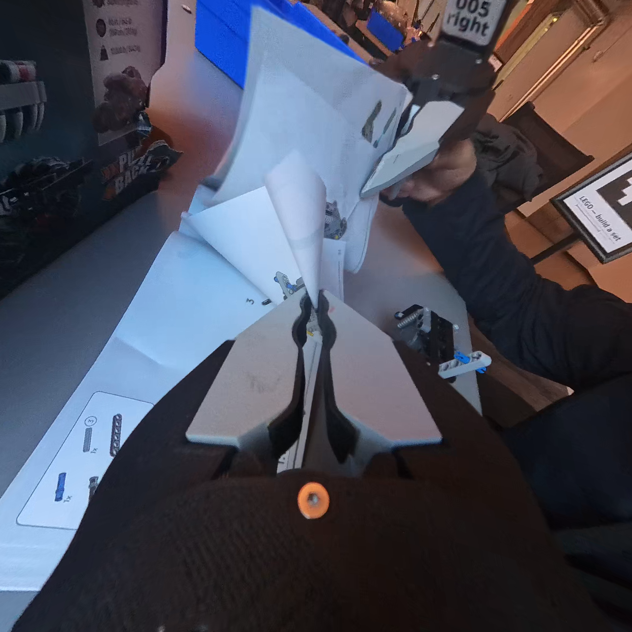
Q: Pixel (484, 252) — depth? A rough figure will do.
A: 34 cm
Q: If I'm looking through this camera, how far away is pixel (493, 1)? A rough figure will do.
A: 18 cm
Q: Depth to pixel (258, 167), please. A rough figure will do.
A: 15 cm
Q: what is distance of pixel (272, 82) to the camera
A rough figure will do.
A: 12 cm
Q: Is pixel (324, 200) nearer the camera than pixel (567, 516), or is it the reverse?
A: Pixel (324, 200)
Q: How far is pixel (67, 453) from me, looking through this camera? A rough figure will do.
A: 12 cm
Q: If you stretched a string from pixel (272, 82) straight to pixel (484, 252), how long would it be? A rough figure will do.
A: 32 cm
